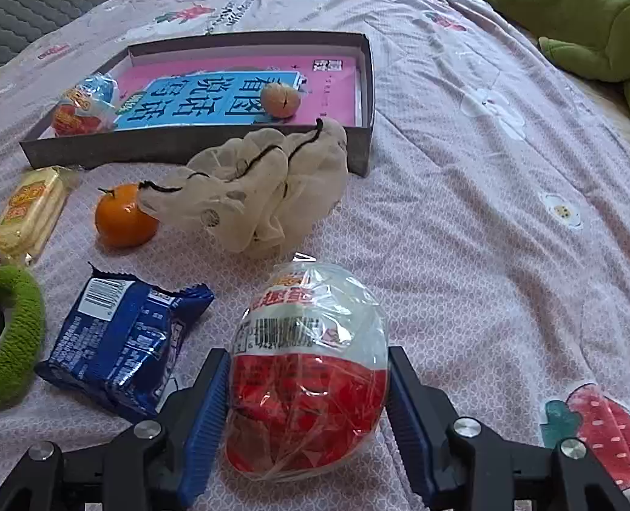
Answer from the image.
### How far away does the spot at pixel (x=58, y=85) sit from the point where this was shot, in meters? Reply in plain English.
0.378 m from the camera.

### The spot at pixel (x=301, y=402) is it farther from camera than the spot at pixel (x=536, y=372)? Write 1 for yes and 0 for no.
0

### Need the farther of the spot at pixel (x=260, y=217) and the spot at pixel (x=450, y=93) from the camera. Reply in plain English.
The spot at pixel (x=450, y=93) is more distant.

